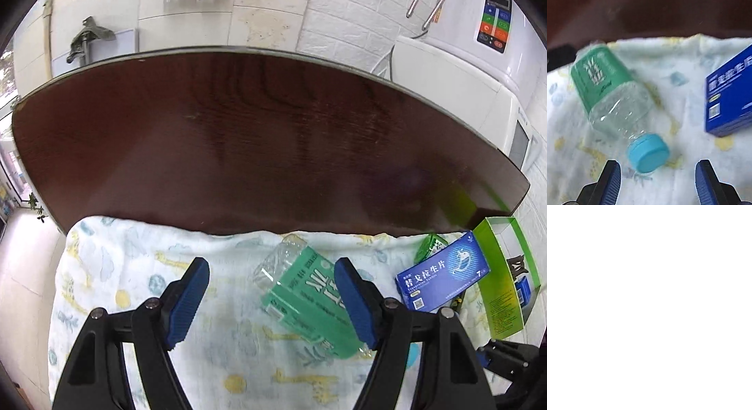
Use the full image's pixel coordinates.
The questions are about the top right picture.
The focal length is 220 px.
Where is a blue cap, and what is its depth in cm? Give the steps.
Location: (648, 152)
Edges: (630, 163), (665, 142)
Size in pixels = sqrt((665 - 630)**2 + (163 - 142)**2) = 41 px
True size ~ 2.9 cm
Distance from the camera = focal length * true size / size in pixels = 220 * 2.9 / 41 = 15.6 cm
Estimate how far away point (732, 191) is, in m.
0.086
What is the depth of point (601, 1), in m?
0.200
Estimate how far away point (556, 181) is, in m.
0.213
